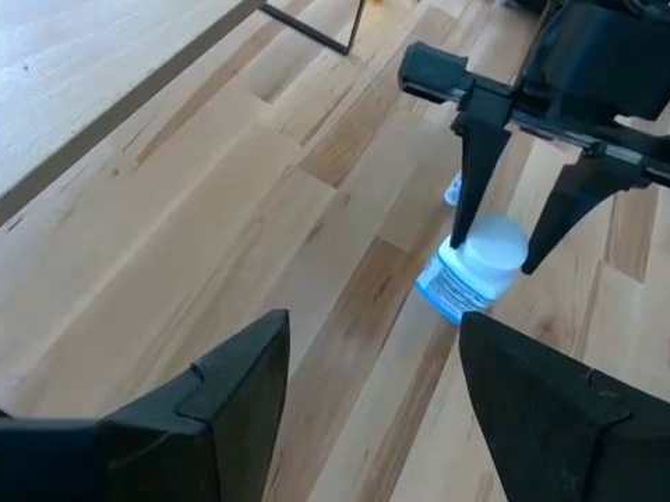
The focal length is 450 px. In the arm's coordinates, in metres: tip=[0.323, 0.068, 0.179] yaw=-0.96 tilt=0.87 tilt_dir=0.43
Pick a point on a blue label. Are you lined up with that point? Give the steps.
Blue label: pixel (461, 286)
Where the gripper would land if lowered straight down: (297, 437)
Gap right in the image ≈ 0.098 m
Gap up in the image ≈ 0.090 m
Image right, in the arm's axes = (cos(yaw), sin(yaw)) = (cos(-0.96), sin(-0.96)) = (0.574, -0.819)
Image up, in the arm's axes = (-sin(yaw), cos(yaw)) = (0.819, 0.574)
Move = gap right × image right + gap up × image up = 0.098 × (0.574, -0.819) + 0.090 × (0.819, 0.574) = (0.130, -0.029) m
Target = tip + move = (0.323, 0.068) + (0.130, -0.029) = (0.453, 0.039) m
Length of the move = √(0.130² + (-0.029)²) = 0.133 m
Lined up (within 0.02 m)? 0.133 ≥ 0.02, so no
